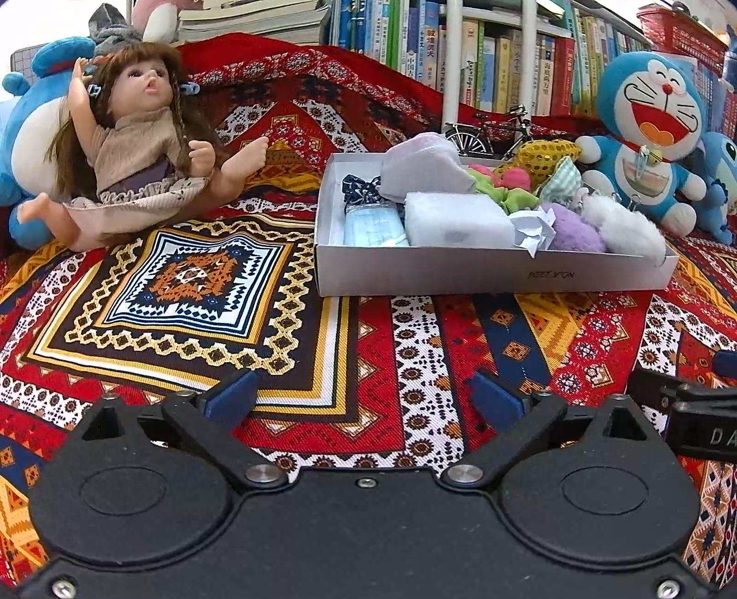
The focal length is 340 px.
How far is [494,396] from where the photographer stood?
0.116 meters

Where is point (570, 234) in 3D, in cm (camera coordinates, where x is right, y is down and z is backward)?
(14.8, -4.1, -21.5)

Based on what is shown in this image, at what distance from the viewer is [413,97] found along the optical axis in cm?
39.5

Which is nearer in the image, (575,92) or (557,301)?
(557,301)

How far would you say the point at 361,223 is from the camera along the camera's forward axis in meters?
0.230

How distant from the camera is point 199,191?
0.252 metres

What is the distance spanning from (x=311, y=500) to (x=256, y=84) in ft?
1.386

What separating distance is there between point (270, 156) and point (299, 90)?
0.088 m

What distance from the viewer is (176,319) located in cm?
18.3

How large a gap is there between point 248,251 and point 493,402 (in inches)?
7.63

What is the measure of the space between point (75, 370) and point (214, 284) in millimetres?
110

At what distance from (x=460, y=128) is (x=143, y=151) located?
355mm

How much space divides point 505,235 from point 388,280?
7.5cm

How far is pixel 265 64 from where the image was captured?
1.046 feet

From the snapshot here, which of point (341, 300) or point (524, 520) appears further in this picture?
point (341, 300)

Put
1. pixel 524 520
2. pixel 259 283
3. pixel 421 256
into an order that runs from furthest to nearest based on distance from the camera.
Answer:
pixel 259 283 → pixel 421 256 → pixel 524 520

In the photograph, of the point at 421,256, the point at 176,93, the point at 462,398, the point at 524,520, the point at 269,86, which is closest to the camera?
the point at 524,520

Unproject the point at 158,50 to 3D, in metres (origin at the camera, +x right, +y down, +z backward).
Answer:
(-0.209, -0.241, -0.234)

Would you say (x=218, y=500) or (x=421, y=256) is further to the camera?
(x=421, y=256)

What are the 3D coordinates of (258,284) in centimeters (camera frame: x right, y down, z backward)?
(-6.9, -0.4, -21.1)

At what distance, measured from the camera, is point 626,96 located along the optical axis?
27.6 cm

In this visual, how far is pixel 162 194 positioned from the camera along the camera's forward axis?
0.231m

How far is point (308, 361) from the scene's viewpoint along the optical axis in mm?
164
